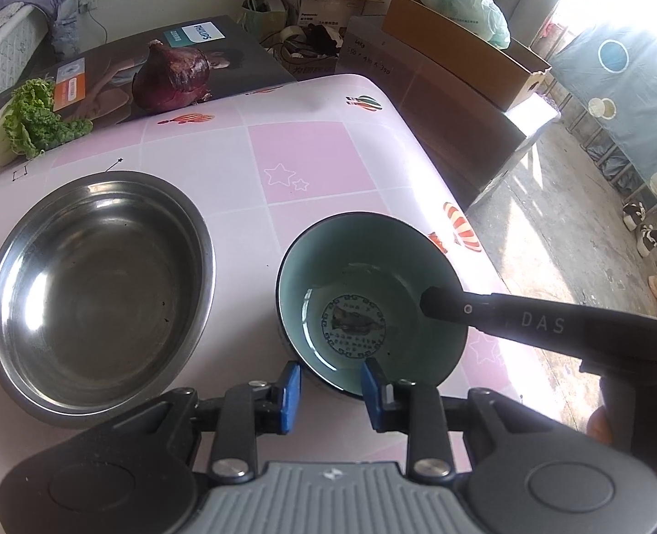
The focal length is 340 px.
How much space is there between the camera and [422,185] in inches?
12.78

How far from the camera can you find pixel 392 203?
300 mm

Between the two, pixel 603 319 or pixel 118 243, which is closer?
pixel 603 319

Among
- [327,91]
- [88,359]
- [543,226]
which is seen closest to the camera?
[88,359]

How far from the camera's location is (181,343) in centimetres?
16.3

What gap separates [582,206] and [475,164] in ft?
3.266

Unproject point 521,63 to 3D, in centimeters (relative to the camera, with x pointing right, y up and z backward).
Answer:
(51.3, 55.9, -69.0)

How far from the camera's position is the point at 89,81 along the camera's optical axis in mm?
398

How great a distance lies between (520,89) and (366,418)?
724 millimetres

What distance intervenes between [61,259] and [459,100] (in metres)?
0.803

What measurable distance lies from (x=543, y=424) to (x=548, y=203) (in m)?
1.457

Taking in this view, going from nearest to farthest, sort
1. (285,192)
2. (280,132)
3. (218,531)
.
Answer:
(218,531) → (285,192) → (280,132)

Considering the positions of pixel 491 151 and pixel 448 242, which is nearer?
pixel 448 242

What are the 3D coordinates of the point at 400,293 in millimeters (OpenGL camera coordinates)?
(41, -15, -193)

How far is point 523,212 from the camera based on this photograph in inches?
43.84

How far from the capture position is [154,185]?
0.210m

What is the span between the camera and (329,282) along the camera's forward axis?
192 millimetres

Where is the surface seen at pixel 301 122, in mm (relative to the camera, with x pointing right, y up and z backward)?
(-28, 149, -330)

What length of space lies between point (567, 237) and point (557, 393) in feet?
2.153

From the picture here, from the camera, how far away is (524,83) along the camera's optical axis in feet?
1.842

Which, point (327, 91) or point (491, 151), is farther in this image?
point (491, 151)

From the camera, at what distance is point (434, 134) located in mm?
801

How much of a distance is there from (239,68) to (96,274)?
40.6 centimetres
